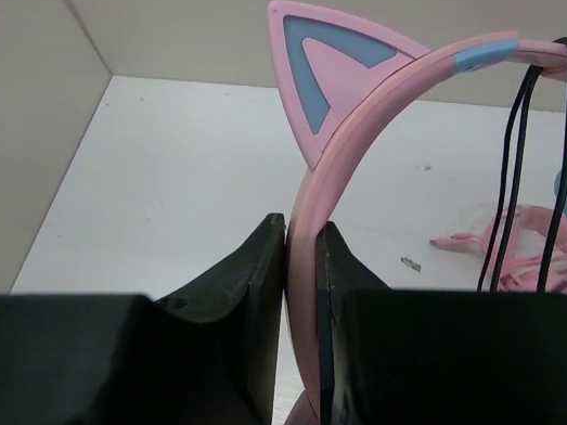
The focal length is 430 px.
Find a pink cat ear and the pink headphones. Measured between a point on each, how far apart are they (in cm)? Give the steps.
Pink cat ear: at (333, 55), depth ≈ 13.1 cm
Pink headphones: at (347, 72), depth ≈ 13.1 cm
Difference across the image ≈ 0.7 cm
Depth difference = 13.1 − 13.1 = 0.0 cm
Total distance = √(difference across the image² + depth difference²) = √(0.7² + 0.0²) = 0.7 cm
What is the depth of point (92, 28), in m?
0.69
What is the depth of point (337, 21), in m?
0.13
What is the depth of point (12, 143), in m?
0.56
